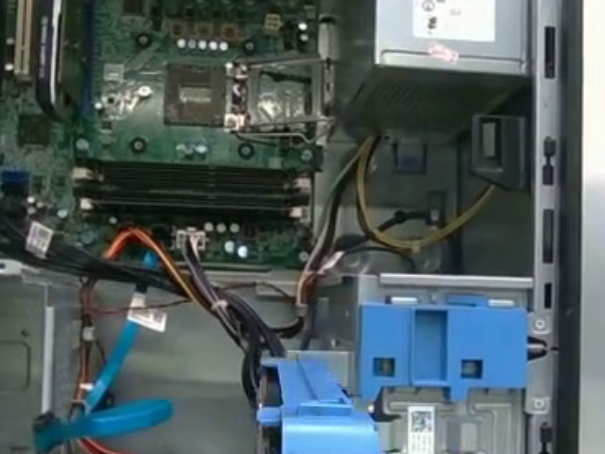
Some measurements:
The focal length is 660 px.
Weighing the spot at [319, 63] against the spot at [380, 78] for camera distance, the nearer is the spot at [380, 78].
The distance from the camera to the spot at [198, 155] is 18.1 inches.
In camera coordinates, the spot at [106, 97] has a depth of 18.0 inches.
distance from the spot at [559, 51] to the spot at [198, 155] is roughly 9.4 inches
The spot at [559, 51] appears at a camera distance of 13.2 inches.
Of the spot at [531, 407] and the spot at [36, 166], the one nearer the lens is the spot at [531, 407].
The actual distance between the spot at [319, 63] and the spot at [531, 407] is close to 10.3 inches.
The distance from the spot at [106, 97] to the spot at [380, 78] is 8.2 inches.
